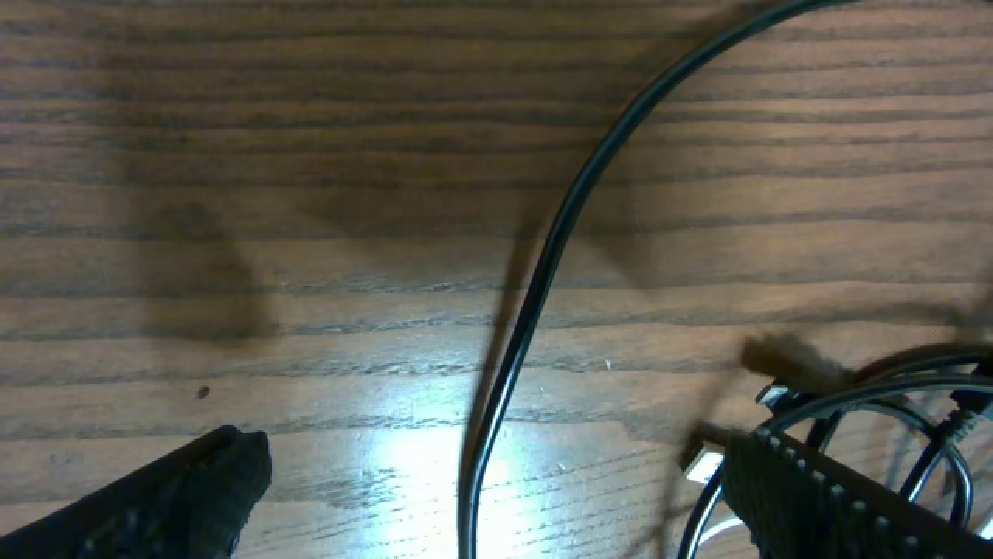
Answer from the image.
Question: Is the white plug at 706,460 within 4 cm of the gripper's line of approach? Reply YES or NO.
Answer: NO

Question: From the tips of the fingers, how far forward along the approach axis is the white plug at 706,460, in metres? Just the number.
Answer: 0.036

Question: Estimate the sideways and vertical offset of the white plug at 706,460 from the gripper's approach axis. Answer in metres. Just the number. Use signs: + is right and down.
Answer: [0.060, 0.037]

